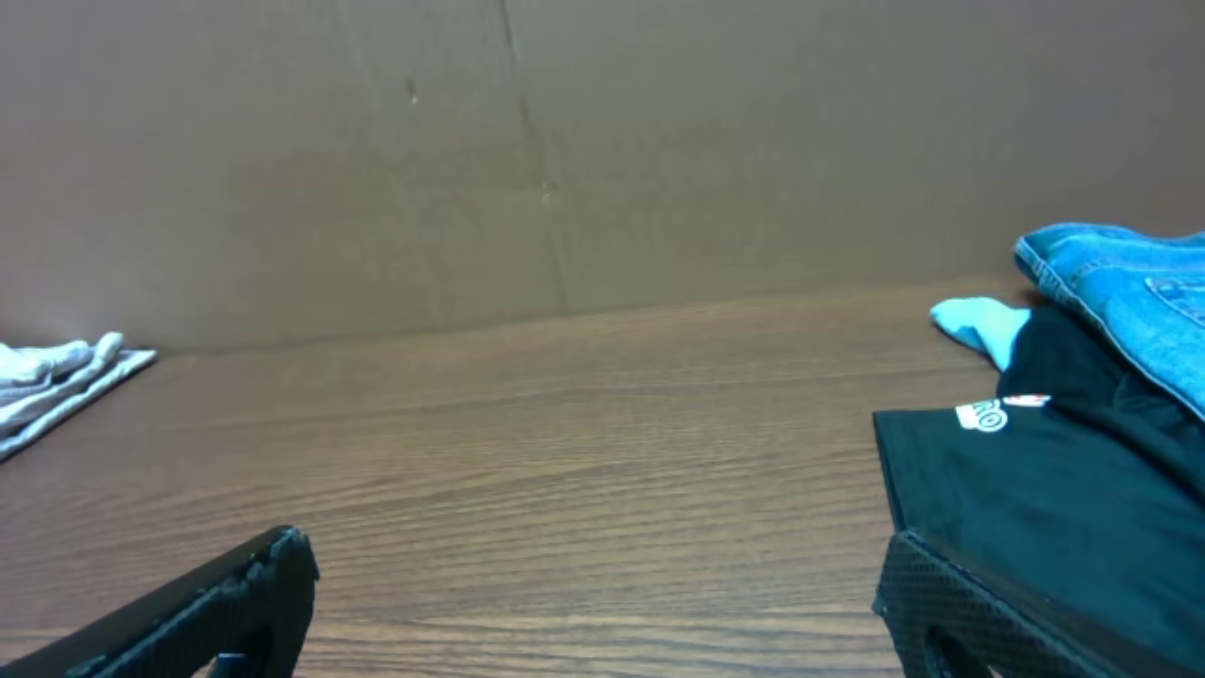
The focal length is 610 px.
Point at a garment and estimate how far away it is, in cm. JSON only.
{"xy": [1123, 275], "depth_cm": 39.5}
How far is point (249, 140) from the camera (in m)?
0.593
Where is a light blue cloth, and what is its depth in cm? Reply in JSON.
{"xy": [985, 322], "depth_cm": 46.4}
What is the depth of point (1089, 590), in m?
0.264
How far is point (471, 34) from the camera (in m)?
0.531
